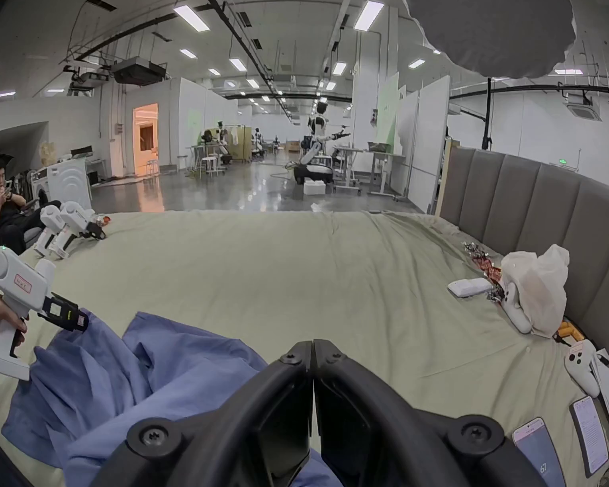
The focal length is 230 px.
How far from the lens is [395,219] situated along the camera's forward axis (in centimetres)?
88.4

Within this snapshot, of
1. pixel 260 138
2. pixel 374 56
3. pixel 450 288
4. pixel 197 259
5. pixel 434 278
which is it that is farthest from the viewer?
pixel 260 138

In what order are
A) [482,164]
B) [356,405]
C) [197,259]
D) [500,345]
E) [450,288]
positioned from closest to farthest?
[356,405] → [500,345] → [450,288] → [197,259] → [482,164]

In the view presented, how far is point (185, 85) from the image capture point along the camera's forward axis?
5087mm

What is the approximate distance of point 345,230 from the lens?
29.72 inches

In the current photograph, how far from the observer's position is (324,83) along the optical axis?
6012 millimetres

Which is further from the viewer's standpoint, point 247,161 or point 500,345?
point 247,161

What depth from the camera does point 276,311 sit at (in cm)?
39.4

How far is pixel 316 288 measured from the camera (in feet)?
1.505

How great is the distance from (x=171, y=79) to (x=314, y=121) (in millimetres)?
5155

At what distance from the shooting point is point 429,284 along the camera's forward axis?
0.465 meters

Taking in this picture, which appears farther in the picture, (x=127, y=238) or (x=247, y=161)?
(x=247, y=161)

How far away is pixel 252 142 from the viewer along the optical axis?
645.7 centimetres

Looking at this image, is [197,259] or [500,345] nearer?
[500,345]

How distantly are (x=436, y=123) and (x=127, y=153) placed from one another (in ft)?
25.670

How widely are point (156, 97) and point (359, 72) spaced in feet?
19.247

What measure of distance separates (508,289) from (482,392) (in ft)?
0.941

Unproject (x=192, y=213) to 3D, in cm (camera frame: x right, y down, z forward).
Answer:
(-47.4, -12.8, 88.7)

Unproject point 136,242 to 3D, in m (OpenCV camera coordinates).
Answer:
(-0.553, -0.003, 0.618)

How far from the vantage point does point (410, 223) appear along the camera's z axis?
831mm

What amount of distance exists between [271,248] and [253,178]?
13.874 feet

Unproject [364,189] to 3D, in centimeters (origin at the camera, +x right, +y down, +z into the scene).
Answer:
(107.9, -98.1, 391.6)

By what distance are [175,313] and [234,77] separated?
318.48 inches
